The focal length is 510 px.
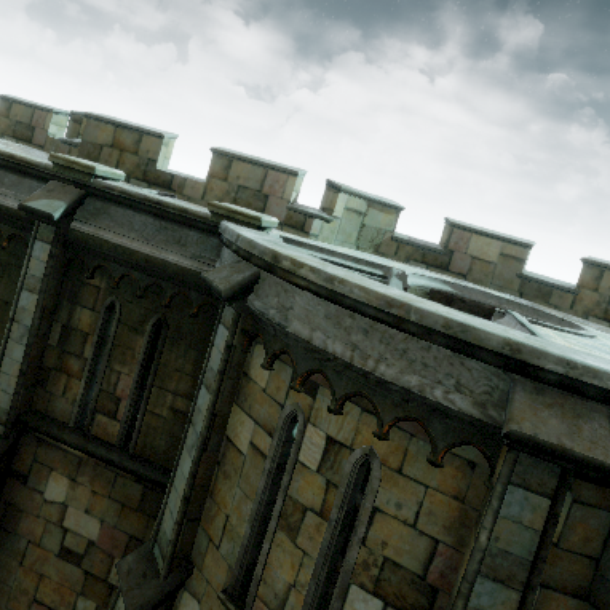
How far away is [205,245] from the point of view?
28.3ft

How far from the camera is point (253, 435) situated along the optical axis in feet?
22.2

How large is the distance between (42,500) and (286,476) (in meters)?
6.08

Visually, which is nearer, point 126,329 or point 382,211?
point 126,329

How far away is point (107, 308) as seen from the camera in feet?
30.7

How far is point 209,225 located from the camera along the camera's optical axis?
8.47 m

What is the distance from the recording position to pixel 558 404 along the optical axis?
15.2 feet

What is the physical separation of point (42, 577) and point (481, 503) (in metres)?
8.46

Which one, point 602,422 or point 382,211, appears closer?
point 602,422

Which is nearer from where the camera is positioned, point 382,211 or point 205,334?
point 205,334

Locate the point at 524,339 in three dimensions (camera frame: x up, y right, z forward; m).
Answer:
(-0.30, 2.05, 4.84)

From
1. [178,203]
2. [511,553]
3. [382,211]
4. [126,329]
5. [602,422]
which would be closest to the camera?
[602,422]

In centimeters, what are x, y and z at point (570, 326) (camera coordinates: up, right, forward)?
(-36, 500, 972)

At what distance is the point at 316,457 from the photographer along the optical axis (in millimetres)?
6017

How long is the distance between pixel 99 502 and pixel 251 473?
444cm

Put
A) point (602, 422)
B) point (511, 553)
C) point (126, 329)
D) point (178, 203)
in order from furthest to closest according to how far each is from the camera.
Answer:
point (126, 329) → point (178, 203) → point (511, 553) → point (602, 422)

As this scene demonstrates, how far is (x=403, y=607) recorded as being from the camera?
5.64 metres

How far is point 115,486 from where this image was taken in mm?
9609

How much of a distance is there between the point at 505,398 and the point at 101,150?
11799mm

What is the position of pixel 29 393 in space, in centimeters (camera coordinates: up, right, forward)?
(-157, -507, 975)

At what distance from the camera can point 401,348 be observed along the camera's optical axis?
5.19m

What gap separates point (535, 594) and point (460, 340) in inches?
91.8

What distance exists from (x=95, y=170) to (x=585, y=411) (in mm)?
8029
